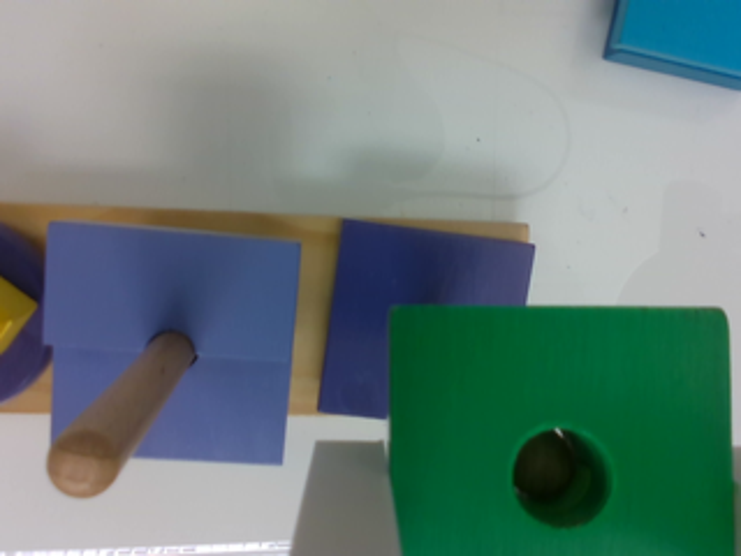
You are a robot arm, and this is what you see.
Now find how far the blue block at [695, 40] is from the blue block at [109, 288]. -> 248 mm
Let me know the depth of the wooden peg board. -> 296 mm
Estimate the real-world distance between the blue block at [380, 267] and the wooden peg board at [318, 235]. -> 31 mm
